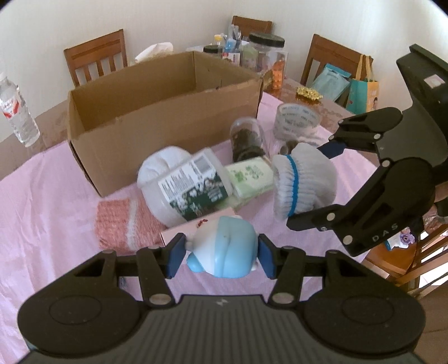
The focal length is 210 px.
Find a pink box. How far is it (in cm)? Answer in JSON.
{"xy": [189, 228], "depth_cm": 18.9}
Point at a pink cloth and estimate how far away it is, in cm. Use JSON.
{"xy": [49, 202], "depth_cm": 23.8}
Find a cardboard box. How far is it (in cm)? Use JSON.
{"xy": [184, 100], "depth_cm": 22.5}
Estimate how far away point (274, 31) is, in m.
1.01
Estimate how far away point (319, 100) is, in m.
0.46
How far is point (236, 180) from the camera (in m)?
0.22
